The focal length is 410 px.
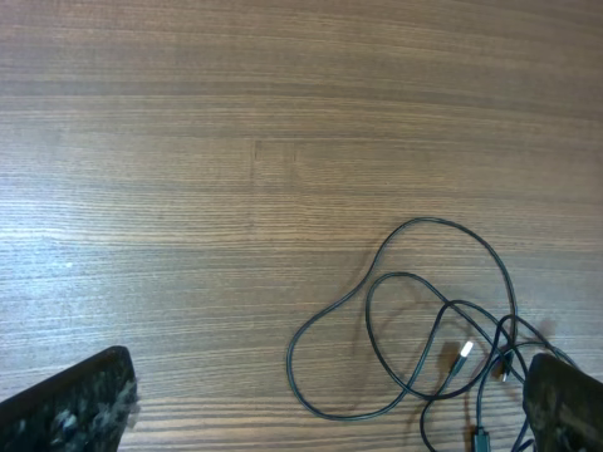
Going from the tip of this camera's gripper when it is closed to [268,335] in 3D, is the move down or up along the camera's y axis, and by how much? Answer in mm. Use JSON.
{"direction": "down", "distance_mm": 58}

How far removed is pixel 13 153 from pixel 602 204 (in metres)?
0.57

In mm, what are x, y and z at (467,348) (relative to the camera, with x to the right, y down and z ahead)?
(149, 109, 351)

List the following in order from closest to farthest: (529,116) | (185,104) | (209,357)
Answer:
1. (209,357)
2. (185,104)
3. (529,116)

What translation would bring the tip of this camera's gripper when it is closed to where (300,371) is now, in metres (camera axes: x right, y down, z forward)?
(-0.007, 0.086, 0.243)

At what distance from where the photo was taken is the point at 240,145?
380 millimetres

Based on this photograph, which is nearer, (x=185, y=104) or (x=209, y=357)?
(x=209, y=357)

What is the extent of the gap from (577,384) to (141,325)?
0.32 metres

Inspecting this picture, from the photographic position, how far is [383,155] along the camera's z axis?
394 millimetres

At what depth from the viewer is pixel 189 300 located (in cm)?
34.2

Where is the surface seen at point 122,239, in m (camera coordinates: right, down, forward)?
(-0.147, 0.011, 0.349)

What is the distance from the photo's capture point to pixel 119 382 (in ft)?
0.30

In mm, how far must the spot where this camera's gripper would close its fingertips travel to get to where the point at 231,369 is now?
259

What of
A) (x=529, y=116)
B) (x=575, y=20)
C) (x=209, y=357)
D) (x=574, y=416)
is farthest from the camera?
(x=575, y=20)

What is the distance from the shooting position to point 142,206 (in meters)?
0.36

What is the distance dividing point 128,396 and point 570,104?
0.52m

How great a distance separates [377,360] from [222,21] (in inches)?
13.97

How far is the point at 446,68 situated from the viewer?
42.7cm

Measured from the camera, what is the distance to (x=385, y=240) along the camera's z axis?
1.224 ft

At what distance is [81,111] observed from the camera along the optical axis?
14.62 inches

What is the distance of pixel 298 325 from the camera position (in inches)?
13.64

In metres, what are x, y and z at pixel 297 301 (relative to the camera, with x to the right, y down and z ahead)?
(-0.003, 0.065, 0.351)

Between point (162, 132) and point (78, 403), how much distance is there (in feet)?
1.08

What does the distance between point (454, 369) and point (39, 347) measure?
33.6 centimetres

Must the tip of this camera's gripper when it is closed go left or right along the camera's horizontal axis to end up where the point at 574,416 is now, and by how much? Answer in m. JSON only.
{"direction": "right", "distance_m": 0.045}

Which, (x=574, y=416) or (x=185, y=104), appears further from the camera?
(x=185, y=104)

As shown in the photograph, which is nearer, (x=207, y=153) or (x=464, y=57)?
(x=207, y=153)
